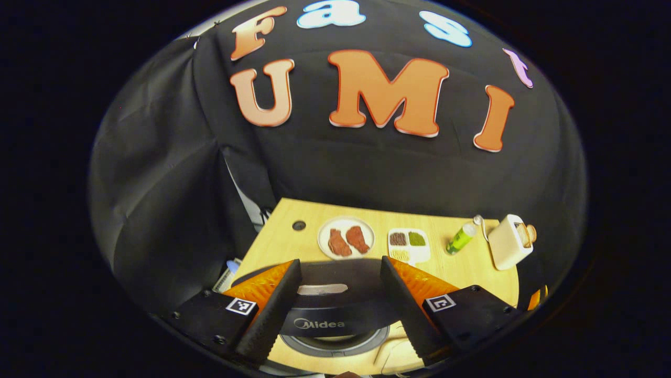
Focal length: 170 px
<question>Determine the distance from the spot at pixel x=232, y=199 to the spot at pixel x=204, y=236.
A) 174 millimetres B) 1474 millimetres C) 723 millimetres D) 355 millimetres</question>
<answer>D</answer>
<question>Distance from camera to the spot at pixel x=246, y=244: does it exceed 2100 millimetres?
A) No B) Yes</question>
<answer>A</answer>
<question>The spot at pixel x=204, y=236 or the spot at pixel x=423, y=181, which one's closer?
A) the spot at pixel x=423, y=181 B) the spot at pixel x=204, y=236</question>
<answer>A</answer>
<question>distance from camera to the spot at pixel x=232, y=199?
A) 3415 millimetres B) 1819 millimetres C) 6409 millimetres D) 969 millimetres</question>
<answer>D</answer>
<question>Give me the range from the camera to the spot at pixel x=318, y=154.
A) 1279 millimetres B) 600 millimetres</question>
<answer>B</answer>
